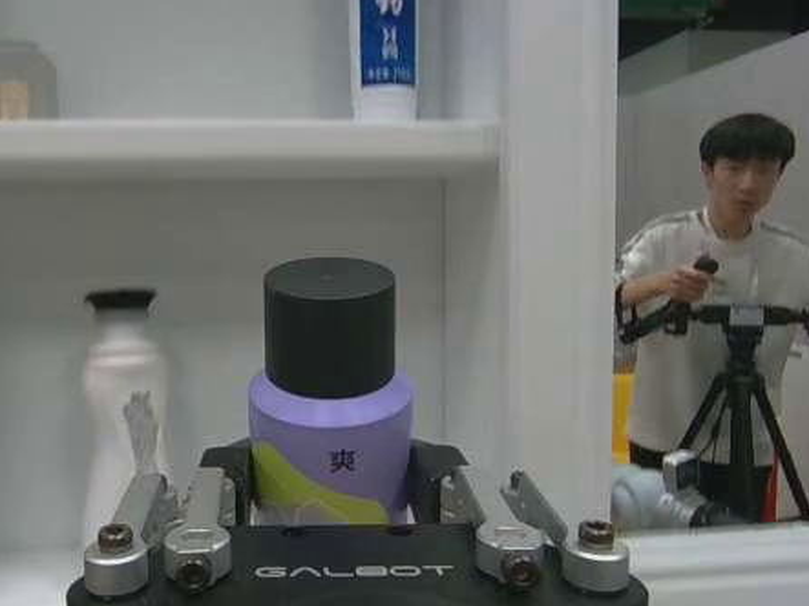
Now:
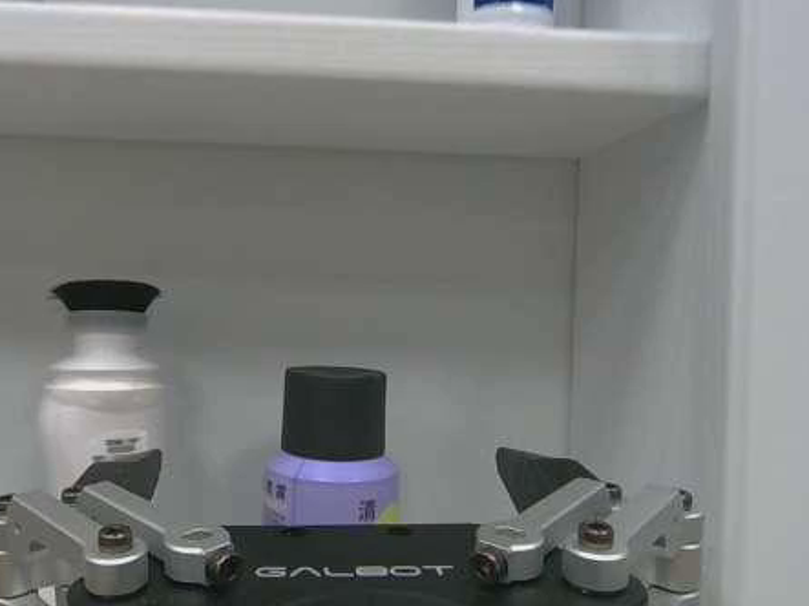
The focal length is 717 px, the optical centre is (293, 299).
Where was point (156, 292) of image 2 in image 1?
[154, 294]
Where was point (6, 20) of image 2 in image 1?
[52, 133]
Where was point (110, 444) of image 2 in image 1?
[131, 396]
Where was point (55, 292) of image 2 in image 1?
[87, 300]
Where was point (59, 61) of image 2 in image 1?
[88, 156]
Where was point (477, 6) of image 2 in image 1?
[363, 86]
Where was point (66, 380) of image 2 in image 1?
[98, 358]
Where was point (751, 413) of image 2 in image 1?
[519, 356]
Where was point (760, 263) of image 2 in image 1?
[523, 268]
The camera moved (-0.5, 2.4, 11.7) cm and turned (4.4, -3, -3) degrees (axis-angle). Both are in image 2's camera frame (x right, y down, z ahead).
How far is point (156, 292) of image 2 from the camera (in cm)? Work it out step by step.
Match in image 1: (154, 294)
Lens distortion: small
With the camera's turn undone = (154, 294) rotated by (-4.4, 3, 3) degrees = (191, 343)
Disparity in y = 343 - 292 = 51 px
Pixels from centre = 343 - 299 = 44 px
Depth = (focal length * move down - pixels from centre * move ahead) / disparity = (717 * 2.4 - 44 * 11.7) / 51 = (1720.8 - 514.8) / 51 = 1206 / 51 = 23.6 cm
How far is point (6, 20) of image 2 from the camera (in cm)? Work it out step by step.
Match in image 1: (52, 133)
Lens distortion: small
With the camera's turn undone = (52, 133) rotated by (-4.4, 3, 3) degrees = (104, 181)
Disparity in y = 181 - 20 = 161 px
Pixels from centre = 181 - 299 = -118 px
Depth = (focal length * move down - pixels from centre * move ahead) / disparity = (717 * 2.4 - (-118) * 11.7) / 161 = (1720.8 - (-1380.6)) / 161 = 3101.4 / 161 = 19.3 cm
